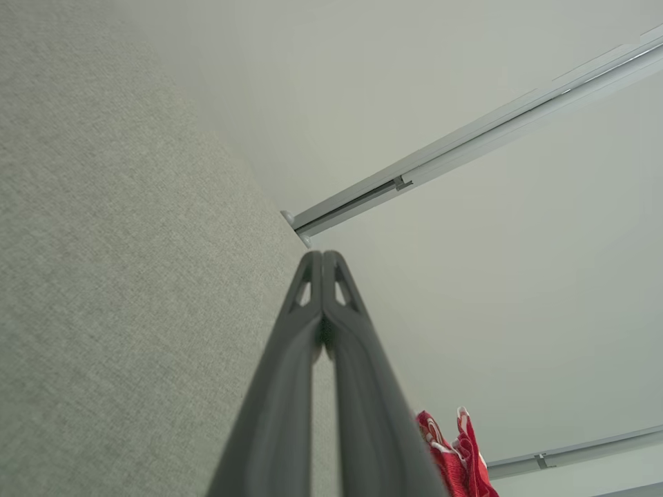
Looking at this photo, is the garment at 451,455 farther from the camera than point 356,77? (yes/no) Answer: No
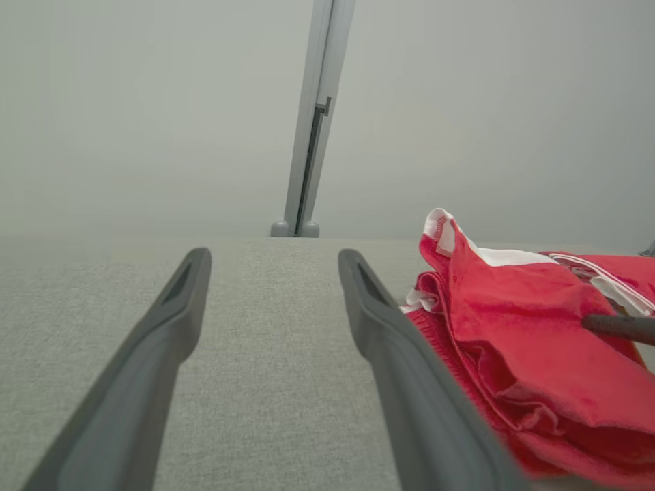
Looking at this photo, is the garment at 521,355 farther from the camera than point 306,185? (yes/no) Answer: No
